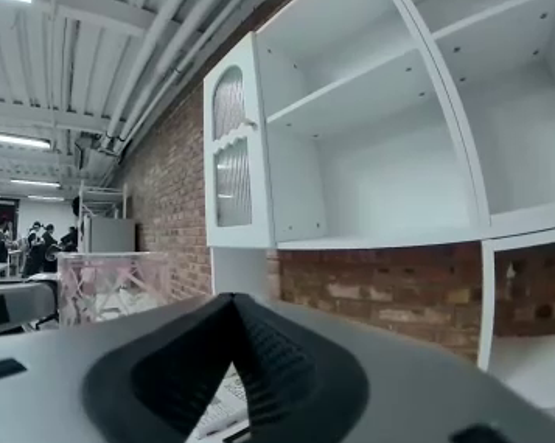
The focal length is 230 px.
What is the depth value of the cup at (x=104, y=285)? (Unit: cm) 16.3
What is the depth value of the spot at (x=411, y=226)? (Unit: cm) 58.5
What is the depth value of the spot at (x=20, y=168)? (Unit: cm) 232.0
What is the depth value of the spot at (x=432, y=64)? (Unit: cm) 31.2
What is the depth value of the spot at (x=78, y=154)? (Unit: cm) 279.3
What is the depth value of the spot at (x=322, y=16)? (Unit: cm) 53.3
